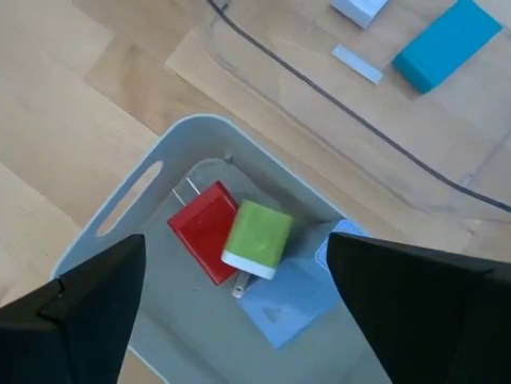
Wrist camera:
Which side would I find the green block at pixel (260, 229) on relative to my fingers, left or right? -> Right.
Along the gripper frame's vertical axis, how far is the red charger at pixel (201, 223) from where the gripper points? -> 4.5 centimeters down.
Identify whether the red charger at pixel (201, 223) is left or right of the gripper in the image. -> Left.
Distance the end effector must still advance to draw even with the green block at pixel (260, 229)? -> 7.9 centimeters.
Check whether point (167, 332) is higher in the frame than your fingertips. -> No.
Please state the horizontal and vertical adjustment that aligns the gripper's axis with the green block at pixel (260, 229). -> 1.8 centimeters to the right / 3.3 centimeters down.
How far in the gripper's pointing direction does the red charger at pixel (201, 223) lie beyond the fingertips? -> 11.1 centimeters.
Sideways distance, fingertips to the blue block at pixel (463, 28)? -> 16.6 centimeters to the right.
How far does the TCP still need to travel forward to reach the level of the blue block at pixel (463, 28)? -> 16.6 centimeters.
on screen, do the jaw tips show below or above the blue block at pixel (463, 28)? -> Below.
